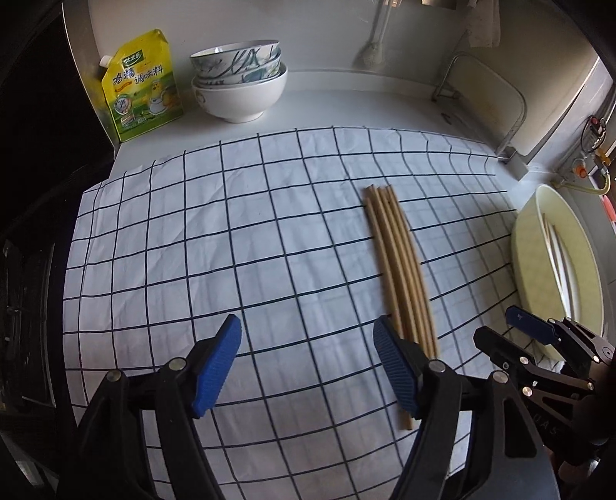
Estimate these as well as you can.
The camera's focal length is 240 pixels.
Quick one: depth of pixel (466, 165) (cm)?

30.4 cm

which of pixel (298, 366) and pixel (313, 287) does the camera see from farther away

Pixel (313, 287)

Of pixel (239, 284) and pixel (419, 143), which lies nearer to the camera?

Pixel (239, 284)

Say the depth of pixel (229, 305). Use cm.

19.1 cm

